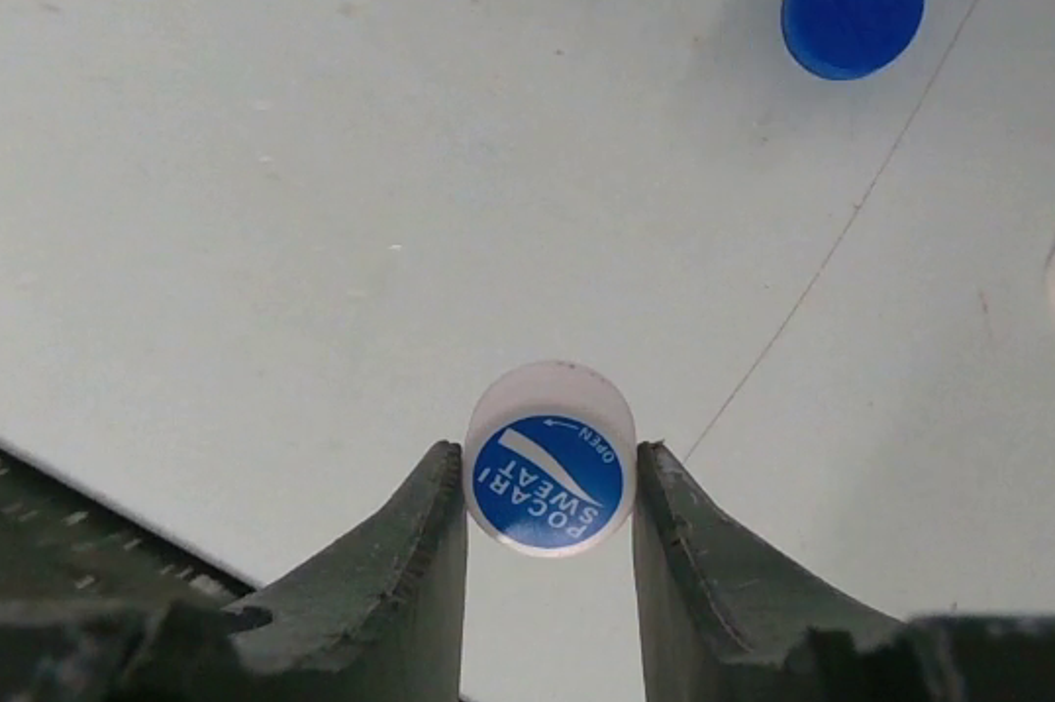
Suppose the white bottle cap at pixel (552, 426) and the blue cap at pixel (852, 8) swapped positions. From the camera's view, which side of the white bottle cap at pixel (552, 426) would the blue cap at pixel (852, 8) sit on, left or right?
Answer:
left
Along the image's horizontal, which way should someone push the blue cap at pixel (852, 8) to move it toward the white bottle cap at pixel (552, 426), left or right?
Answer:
left
